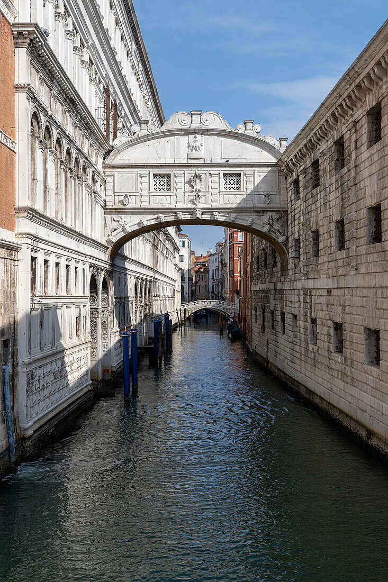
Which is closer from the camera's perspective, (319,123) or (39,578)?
(39,578)

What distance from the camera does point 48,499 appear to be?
8773mm

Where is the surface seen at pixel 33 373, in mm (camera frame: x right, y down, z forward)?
(-3145, 1614, 10320)

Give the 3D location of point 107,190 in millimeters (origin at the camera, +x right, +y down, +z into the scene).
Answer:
(-3098, -3580, 18781)

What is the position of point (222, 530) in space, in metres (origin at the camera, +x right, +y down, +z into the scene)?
(0.42, 3.50, 7.69)

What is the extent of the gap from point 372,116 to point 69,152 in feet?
24.8

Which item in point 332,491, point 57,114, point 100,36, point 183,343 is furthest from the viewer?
point 183,343

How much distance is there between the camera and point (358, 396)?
36.3ft

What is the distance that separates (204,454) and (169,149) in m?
11.1

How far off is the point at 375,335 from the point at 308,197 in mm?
6328

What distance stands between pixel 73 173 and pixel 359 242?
25.4 feet

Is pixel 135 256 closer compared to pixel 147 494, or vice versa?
pixel 147 494

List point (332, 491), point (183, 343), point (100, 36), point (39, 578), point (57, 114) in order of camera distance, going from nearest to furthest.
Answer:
point (39, 578) < point (332, 491) < point (57, 114) < point (100, 36) < point (183, 343)

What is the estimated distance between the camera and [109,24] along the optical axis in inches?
795

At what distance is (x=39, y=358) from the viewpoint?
35.1 ft

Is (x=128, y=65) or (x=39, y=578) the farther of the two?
(x=128, y=65)

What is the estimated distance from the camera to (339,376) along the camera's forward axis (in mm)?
12492

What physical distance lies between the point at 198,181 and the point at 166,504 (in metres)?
12.3

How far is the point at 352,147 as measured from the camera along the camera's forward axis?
39.0 ft

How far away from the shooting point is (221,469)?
10359 mm

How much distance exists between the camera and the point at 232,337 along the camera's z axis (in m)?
41.2

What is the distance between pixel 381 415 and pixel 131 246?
709 inches

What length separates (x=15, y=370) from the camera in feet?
31.8
